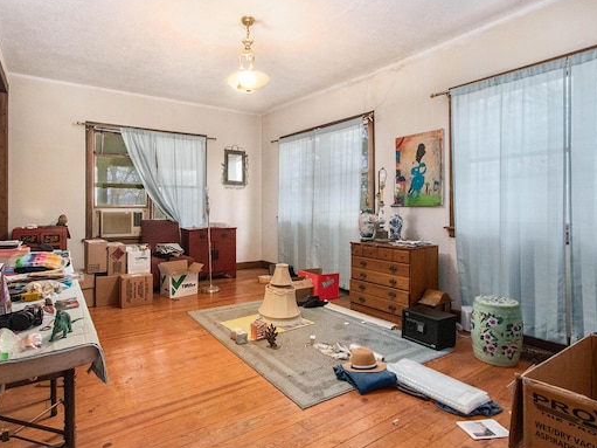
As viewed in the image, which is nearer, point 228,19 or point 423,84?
point 228,19

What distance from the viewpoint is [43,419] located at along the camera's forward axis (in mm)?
1806

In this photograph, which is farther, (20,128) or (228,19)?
(20,128)

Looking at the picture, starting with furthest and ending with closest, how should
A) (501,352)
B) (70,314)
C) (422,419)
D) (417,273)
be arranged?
(417,273), (501,352), (422,419), (70,314)

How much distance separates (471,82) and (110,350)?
3819 millimetres

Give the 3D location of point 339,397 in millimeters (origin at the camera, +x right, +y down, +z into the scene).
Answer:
(235, 1022, 2116)

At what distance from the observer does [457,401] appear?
2.00 m

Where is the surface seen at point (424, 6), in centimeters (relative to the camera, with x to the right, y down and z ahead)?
(99, -173, 280)

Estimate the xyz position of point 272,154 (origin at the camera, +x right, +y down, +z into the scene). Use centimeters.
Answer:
(-45, -117, 581)

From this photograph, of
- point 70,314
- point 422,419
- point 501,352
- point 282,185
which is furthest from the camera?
point 282,185

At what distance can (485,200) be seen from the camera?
314 centimetres

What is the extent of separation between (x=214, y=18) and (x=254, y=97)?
228 cm

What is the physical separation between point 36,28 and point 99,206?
231 centimetres

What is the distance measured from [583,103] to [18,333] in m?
3.51

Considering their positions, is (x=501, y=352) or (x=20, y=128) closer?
(x=501, y=352)

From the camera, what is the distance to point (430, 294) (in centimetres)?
329

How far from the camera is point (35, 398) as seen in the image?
6.54 ft

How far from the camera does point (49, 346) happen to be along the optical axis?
3.54 feet

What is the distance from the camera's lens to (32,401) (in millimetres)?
1955

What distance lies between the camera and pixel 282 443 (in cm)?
169

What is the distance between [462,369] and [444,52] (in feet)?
9.44

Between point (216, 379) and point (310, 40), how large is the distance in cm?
303

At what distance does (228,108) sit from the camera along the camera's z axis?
5.61 metres
